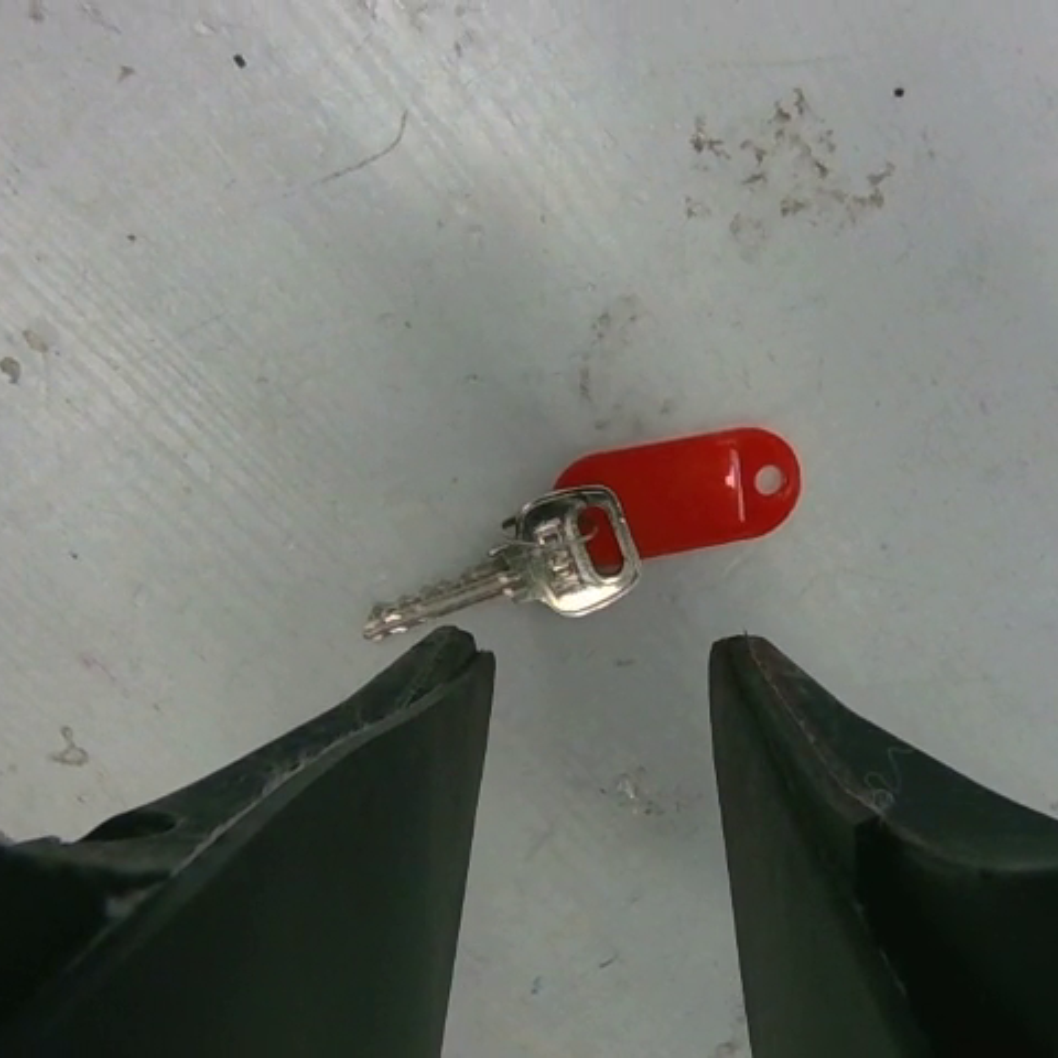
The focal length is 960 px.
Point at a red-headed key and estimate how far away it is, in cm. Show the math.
Position in the image: (708, 486)
Opposite edges: (671, 441), (691, 550)
Size in the image = sqrt((691 - 671)**2 + (550 - 441)**2) = 111 px
Real size ~ 2.2 cm
Distance from the camera = focal length * real size / size in the image = 960 * 2.2 / 111 = 19.0 cm
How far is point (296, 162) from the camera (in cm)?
15.7
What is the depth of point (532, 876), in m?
0.203
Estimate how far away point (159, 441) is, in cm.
16.5
